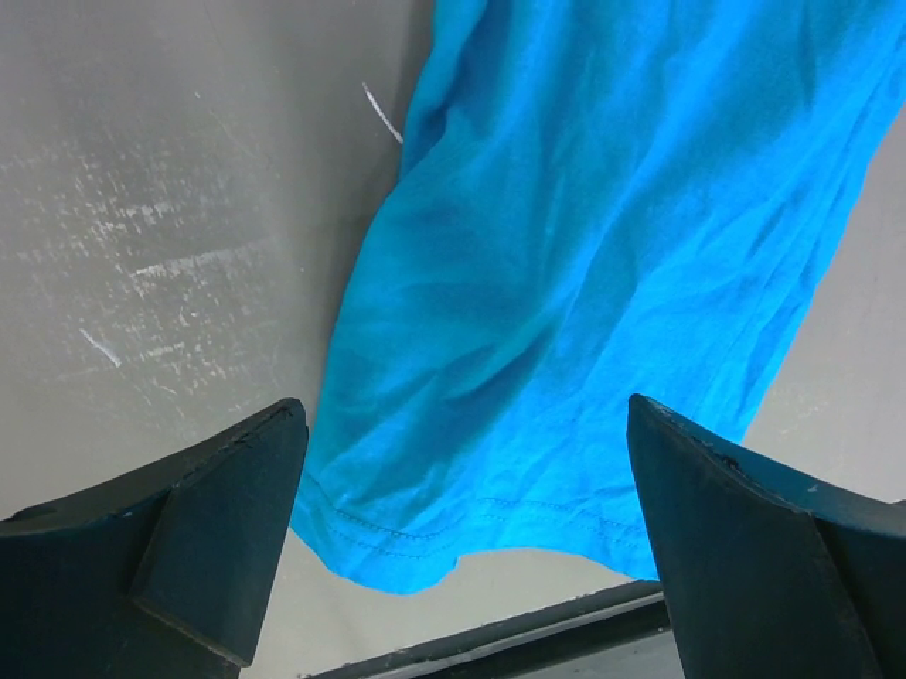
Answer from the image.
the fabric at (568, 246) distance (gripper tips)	5.1 centimetres
